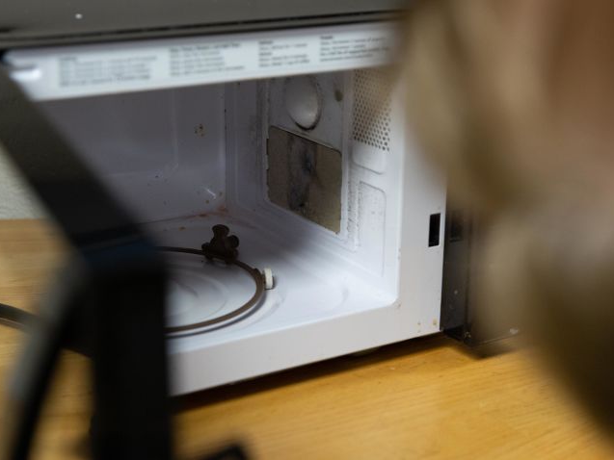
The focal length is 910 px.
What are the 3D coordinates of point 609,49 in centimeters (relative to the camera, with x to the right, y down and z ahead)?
(8, -5, 24)

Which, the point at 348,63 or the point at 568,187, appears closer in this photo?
the point at 568,187

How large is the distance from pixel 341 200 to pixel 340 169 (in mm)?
36

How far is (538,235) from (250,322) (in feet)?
2.16

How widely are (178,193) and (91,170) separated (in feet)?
2.69

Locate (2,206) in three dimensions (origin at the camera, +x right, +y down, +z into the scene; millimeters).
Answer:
(-416, -32, 1245)

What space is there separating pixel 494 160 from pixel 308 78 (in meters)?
0.77

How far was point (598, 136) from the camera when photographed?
0.82 feet

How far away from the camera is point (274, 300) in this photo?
0.99 meters

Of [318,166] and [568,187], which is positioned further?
[318,166]

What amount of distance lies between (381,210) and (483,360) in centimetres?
20

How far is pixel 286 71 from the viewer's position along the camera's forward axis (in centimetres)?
78

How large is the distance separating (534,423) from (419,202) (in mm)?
246

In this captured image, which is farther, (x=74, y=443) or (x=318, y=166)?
(x=318, y=166)

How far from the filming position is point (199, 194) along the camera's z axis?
1.26 m

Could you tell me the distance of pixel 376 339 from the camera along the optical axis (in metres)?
0.96

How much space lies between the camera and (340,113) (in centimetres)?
100

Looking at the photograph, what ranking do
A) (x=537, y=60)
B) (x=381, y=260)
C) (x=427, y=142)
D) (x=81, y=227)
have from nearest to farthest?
(x=537, y=60) < (x=427, y=142) < (x=81, y=227) < (x=381, y=260)

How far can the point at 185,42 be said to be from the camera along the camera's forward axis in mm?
721

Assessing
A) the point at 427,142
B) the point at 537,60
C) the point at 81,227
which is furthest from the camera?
the point at 81,227

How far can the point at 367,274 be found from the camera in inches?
39.3

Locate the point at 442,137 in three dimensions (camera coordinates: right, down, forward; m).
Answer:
(0.04, -0.03, 0.30)

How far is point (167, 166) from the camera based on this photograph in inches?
49.1
